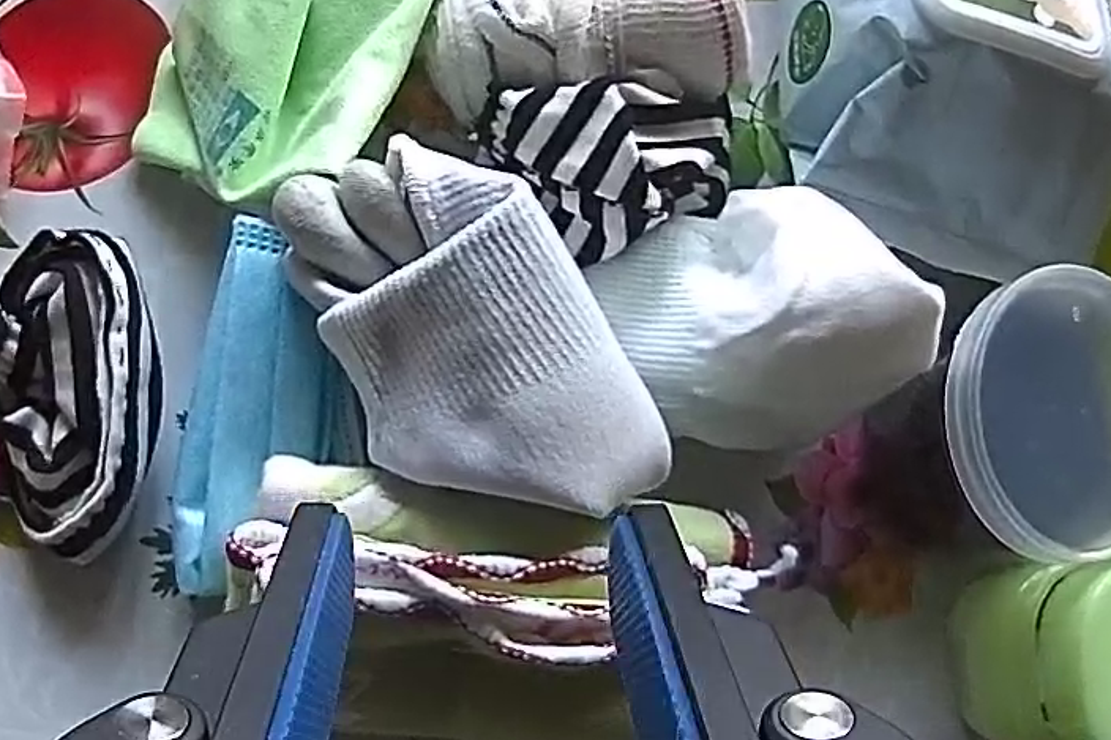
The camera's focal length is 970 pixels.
Input: A tight bounding box around the blue face mask must grow to also include the rolled cream sock at pixel (622, 3). Which side edge has to be pushed outward, the left or right one?
Output: right
Input: When handing tools across in bottom-to-top image order, which of the rolled cream sock at pixel (622, 3) or the blue face mask passes over last?
Output: the rolled cream sock
Input: If the separate striped roll should be pushed toward the white sock at pixel (796, 319), do the fingers go on its left or right side in the camera image?
Output: left
Input: Between saying the blue face mask is on the photo's right and saying it is on the photo's left, which is accurate, the first or the second?
Output: the second
Input: After a vertical flip of this frame, where would the separate striped roll appear: left or right?
Output: left
